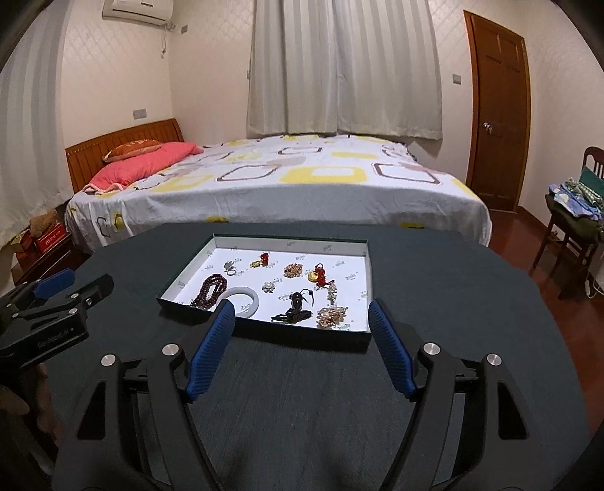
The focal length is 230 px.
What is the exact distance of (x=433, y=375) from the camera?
5.9 centimetres

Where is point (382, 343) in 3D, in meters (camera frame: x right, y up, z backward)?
(0.036, -0.045, -0.094)

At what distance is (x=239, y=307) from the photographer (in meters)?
0.34

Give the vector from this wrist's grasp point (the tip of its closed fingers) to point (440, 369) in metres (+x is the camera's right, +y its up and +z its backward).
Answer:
(0.047, -0.007, 0.068)

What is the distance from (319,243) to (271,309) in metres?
0.17

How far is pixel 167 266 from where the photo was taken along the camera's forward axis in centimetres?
45.7

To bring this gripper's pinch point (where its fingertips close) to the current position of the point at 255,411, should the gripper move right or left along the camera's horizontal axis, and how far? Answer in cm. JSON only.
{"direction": "left", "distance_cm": 5.2}

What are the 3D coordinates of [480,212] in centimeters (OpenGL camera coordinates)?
(52.2, 9.3, -53.1)

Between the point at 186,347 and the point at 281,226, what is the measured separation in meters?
0.55

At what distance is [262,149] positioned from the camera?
130.7 cm

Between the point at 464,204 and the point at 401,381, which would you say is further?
the point at 464,204

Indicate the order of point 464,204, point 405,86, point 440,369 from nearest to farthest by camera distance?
point 440,369
point 464,204
point 405,86

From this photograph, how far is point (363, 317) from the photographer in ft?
1.02

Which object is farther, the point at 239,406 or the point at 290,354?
the point at 290,354

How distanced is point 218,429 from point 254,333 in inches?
5.65

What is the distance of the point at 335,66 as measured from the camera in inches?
56.80

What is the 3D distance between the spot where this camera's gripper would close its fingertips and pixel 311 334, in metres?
0.16

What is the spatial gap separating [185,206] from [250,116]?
4.857ft

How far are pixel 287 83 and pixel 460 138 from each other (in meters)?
1.58

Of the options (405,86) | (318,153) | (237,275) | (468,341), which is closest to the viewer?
(468,341)

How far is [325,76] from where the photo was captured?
1.49 meters

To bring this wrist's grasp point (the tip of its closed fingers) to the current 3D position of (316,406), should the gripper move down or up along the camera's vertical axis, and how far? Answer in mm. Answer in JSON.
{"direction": "down", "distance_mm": 140}

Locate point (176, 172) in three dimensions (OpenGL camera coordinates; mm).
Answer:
(-664, 377, -1065)

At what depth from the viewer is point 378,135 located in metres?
1.69

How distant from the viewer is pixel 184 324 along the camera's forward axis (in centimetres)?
31.3

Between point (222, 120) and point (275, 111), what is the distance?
1.809 feet

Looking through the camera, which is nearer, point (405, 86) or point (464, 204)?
point (464, 204)
